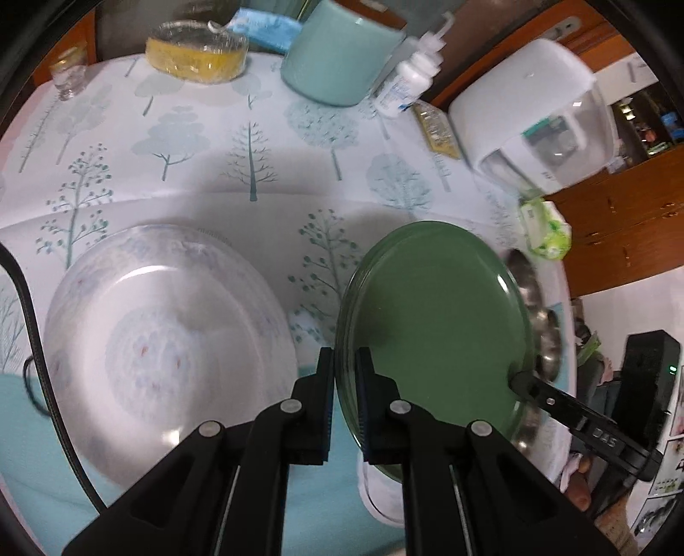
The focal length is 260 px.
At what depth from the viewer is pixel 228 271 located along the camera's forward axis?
166 mm

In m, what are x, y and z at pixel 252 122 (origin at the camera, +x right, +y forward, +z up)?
(-0.081, 0.197, 0.154)

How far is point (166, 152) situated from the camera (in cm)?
15.7

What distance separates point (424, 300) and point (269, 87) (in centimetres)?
26.6

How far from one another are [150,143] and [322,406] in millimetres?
231

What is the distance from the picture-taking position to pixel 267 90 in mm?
213

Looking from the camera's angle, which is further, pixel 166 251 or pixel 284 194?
pixel 284 194

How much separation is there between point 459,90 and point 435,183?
0.264 meters

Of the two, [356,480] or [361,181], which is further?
[361,181]

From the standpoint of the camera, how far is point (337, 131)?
0.782 feet

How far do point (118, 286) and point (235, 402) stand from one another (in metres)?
0.111

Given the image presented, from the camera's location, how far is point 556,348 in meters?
0.293

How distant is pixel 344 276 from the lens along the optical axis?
205 millimetres

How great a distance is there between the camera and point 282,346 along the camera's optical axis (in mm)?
172

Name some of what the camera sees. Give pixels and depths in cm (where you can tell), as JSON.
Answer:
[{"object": "dark green plate", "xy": [431, 337], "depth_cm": 15.3}, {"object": "white patterned plate", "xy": [163, 341], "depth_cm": 13.6}, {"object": "wrapped yellow dish", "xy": [196, 53]}]

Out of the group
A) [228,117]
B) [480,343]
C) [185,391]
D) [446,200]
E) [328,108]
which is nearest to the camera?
[185,391]

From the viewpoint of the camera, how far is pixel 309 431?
2.77 inches

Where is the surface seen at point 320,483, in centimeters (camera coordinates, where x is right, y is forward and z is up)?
(-1.5, 15.8, -14.4)
